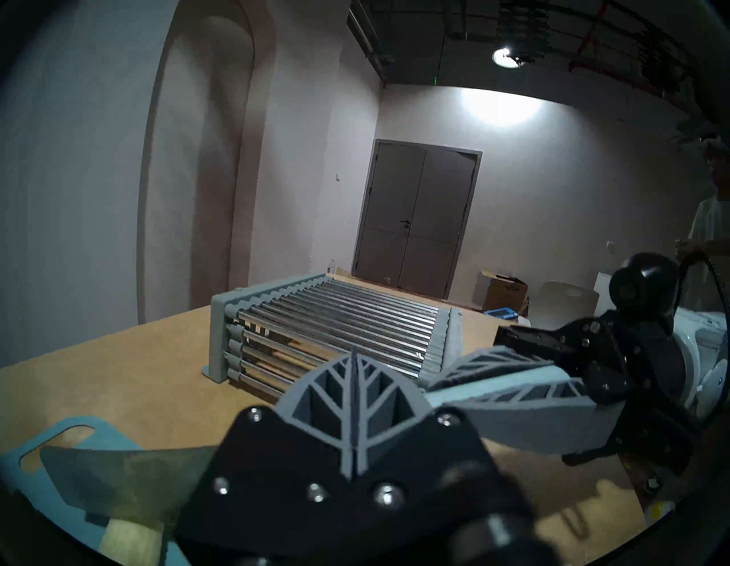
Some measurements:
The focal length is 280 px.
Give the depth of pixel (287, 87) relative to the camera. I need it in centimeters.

About 179.4 centimeters from the camera.

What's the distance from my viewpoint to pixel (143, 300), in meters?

Depth: 1.400 meters.

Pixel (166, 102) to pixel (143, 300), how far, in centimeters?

Close to 105.7 centimeters.

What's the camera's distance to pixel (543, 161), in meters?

3.356 meters from the camera.

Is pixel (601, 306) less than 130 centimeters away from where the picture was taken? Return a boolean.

False

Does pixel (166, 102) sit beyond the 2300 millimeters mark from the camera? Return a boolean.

False

